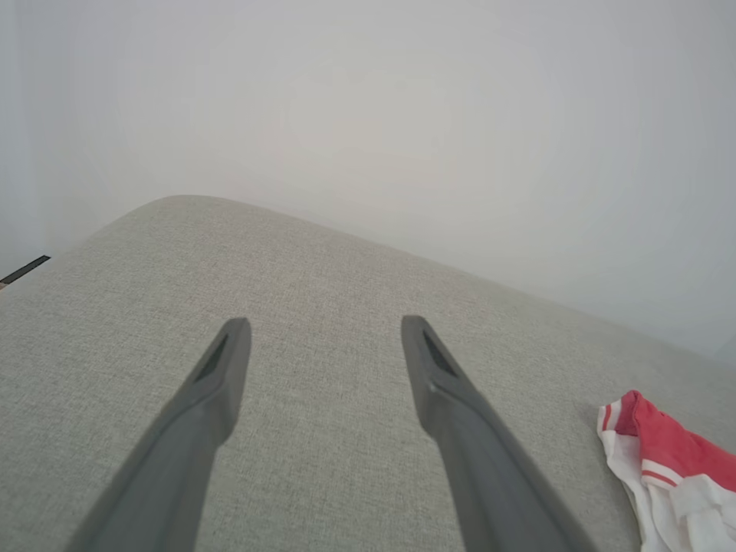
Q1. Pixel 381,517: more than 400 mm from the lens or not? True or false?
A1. False.

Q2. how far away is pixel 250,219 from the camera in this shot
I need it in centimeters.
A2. 45.7 cm.

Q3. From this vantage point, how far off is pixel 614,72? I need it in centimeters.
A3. 54.0 cm.

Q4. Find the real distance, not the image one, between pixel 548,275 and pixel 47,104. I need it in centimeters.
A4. 93.6 cm.

